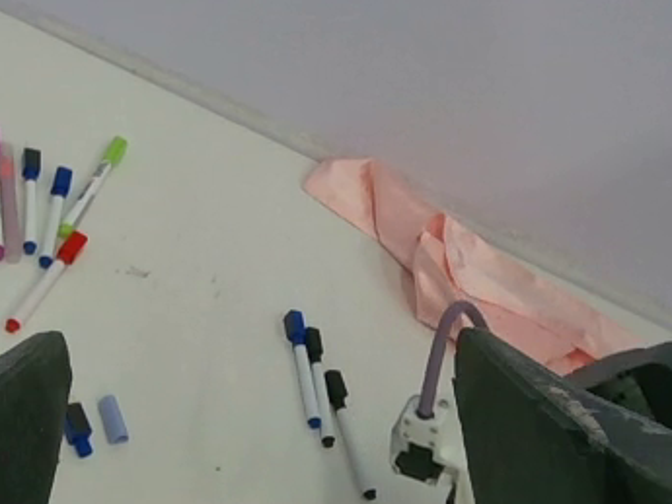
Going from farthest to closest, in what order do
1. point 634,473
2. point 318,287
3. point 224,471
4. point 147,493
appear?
point 318,287 > point 224,471 > point 147,493 > point 634,473

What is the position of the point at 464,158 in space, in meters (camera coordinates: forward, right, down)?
(0.827, 0.136, -0.100)

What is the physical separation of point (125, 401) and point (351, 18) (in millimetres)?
426

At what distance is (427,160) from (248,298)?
30.1 centimetres

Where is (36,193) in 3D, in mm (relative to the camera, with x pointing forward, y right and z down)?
(572, -233, -45)

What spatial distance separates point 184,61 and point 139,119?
0.288 feet

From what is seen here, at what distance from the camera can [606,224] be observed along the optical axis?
2.883 feet

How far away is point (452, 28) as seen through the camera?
0.73m

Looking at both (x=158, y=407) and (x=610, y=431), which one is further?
(x=158, y=407)

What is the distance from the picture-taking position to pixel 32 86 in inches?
26.01

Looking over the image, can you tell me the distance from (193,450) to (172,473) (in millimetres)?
24

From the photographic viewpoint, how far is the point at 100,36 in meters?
0.74

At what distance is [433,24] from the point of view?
2.393 ft

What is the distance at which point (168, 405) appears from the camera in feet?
1.66

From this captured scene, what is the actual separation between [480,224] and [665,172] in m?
0.20

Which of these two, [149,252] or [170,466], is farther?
[149,252]

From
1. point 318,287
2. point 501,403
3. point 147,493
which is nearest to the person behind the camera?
point 501,403

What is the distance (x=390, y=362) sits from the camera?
0.66 m

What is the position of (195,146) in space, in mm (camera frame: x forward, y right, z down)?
(726, -136, -102)

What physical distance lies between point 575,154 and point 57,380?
2.493ft

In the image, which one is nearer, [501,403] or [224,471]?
[501,403]

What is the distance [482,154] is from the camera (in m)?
0.82

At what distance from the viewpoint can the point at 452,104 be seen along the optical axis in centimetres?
78.4
